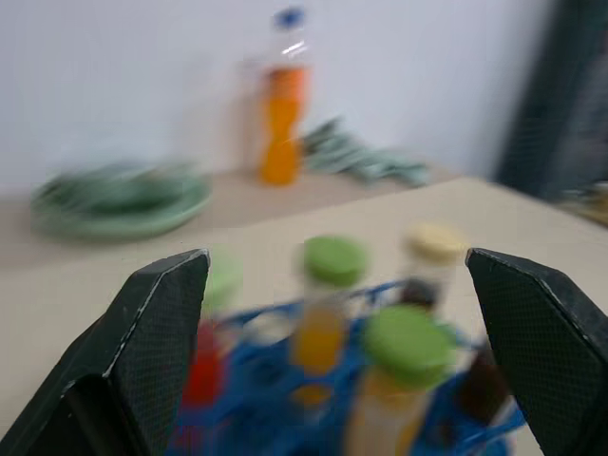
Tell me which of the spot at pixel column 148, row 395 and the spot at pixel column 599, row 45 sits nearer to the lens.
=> spot at pixel column 148, row 395
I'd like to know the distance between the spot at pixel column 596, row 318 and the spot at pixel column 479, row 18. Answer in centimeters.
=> 99.9
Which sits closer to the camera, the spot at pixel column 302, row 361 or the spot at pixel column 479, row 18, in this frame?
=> spot at pixel column 302, row 361
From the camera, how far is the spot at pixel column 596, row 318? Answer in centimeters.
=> 6.3
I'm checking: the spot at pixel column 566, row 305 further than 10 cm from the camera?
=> no
